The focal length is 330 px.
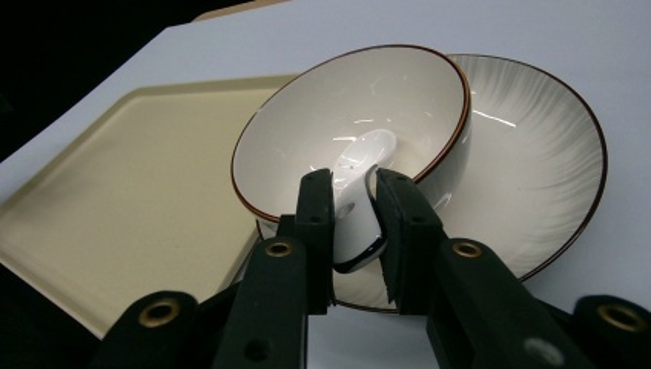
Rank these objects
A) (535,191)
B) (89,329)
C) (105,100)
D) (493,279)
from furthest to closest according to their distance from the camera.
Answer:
(105,100)
(89,329)
(535,191)
(493,279)

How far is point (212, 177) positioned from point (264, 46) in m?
0.231

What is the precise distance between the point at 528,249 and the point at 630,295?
41mm

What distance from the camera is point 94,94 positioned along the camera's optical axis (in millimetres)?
586

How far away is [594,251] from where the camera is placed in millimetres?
152

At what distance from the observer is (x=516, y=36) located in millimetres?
268

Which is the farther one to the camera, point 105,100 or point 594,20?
point 105,100

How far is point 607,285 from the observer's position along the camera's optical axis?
0.142m

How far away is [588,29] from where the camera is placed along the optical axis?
0.243m

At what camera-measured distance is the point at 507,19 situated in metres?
0.288

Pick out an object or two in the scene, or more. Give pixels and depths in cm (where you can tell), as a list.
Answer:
- bowl [307, 116]: 19.5 cm
- spoon [361, 162]
- plate [538, 154]: 17.5 cm

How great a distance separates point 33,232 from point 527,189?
441 millimetres

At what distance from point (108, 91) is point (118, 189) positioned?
0.322m

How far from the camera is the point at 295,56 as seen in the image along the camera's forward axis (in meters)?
0.389

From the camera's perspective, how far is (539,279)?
0.500ft

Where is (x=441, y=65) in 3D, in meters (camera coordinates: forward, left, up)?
(0.154, -0.054, 0.055)

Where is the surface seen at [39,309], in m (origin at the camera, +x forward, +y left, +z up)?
(0.259, 0.224, -0.098)

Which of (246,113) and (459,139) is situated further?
(246,113)
